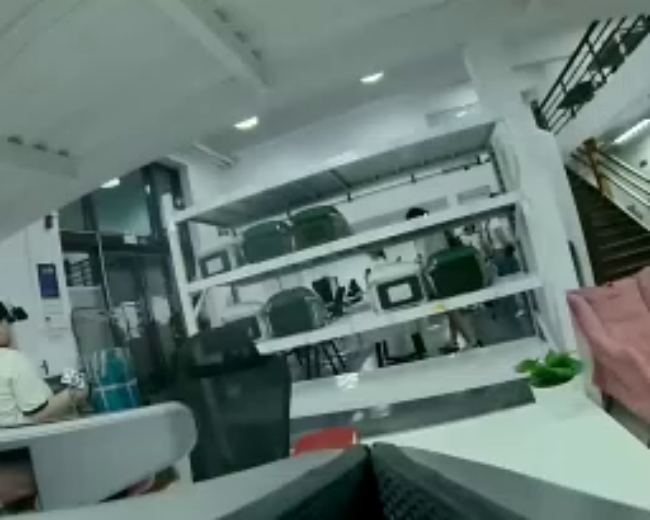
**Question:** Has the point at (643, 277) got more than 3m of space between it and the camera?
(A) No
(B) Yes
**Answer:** A

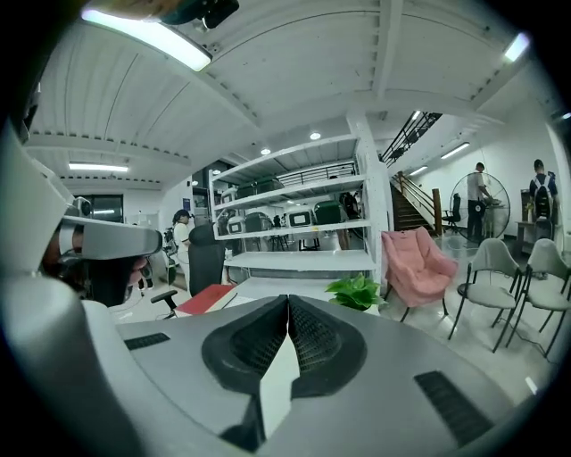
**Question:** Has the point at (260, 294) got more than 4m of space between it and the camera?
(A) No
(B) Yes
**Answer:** A

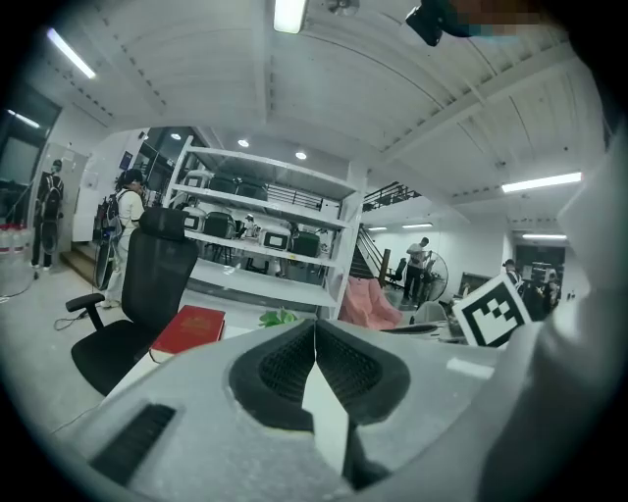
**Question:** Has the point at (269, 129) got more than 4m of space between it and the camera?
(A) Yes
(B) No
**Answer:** B

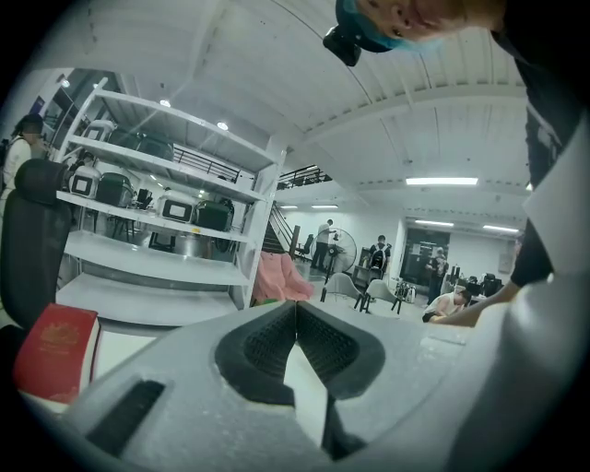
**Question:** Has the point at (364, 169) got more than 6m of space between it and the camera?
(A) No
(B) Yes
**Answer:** A

